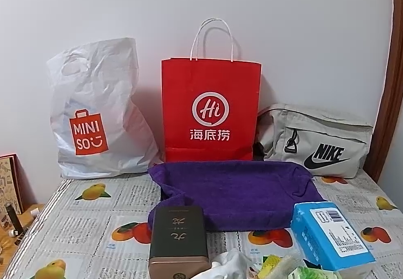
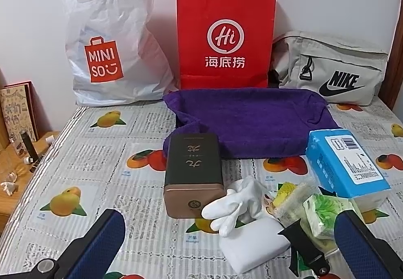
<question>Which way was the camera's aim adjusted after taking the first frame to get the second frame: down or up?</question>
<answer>down</answer>
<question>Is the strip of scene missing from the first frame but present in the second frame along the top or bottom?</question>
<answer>bottom</answer>
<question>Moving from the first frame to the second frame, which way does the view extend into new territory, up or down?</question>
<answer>down</answer>
